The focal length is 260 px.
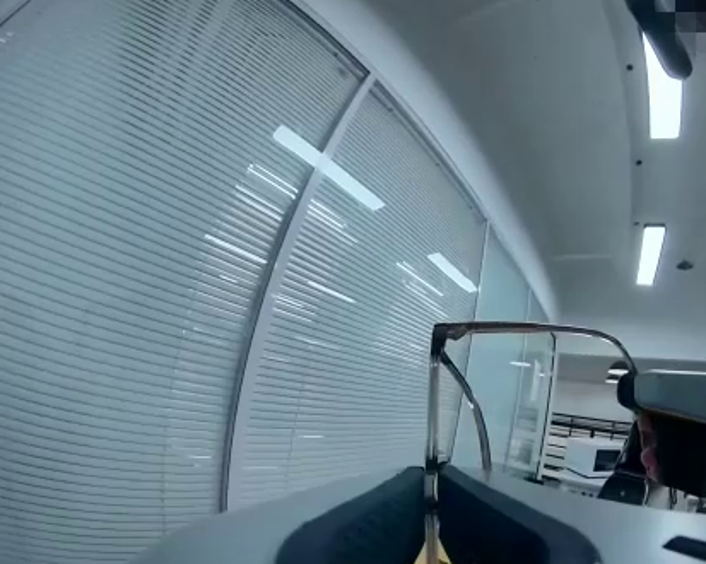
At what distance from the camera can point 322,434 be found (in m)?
0.731

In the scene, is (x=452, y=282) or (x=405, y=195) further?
(x=452, y=282)

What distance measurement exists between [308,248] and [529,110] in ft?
7.347

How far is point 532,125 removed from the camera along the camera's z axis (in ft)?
5.936

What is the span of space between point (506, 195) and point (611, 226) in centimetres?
172.7

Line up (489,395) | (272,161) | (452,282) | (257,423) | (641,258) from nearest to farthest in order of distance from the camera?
(257,423)
(272,161)
(452,282)
(489,395)
(641,258)

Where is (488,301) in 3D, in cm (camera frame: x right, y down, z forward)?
(84.0, 10.0, 147.5)

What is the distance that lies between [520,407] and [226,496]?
235.6 cm

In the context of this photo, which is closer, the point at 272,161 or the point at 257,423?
the point at 257,423

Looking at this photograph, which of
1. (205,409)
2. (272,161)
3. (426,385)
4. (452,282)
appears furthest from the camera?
(452,282)

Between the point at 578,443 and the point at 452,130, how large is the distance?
2222 mm

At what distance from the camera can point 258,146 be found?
0.727m

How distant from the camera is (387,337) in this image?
94.4 centimetres

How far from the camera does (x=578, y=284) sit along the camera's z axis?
3016mm

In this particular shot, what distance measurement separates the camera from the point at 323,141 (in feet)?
2.824

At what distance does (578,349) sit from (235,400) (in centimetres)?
428.1

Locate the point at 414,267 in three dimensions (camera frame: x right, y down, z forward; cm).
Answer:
(25.4, -6.6, 107.9)

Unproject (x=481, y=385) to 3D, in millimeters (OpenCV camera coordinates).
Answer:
(765, 620, 1341)

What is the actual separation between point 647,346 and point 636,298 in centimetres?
74.2

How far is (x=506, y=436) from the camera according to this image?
157.6 centimetres

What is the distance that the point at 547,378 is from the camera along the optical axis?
2.618 m

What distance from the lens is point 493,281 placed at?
5.074 feet

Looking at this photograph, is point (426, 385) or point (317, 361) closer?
point (317, 361)
